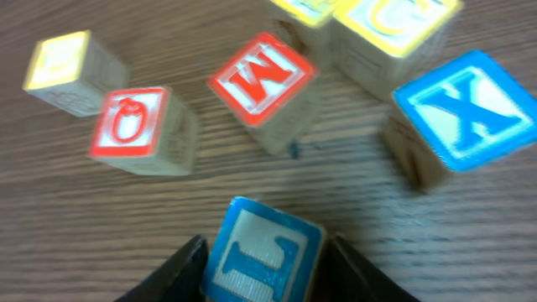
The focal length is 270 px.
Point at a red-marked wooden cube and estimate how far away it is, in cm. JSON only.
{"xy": [262, 83], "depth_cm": 9.5}
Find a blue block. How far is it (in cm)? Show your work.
Position in the image: (263, 257)
Edge pixels: (215, 243), (310, 278)
Size in the image = √((310 - 215)² + (278 - 243)²) = 101 px
True size ≈ 2.9 cm
Depth = focal length · true size / size in the image = 270 · 2.9 / 101 = 7.8 cm
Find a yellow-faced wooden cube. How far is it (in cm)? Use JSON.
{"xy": [75, 70], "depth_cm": 12.7}
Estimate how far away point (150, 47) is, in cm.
16.4
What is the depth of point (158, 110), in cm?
10.5
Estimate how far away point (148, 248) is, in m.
0.121
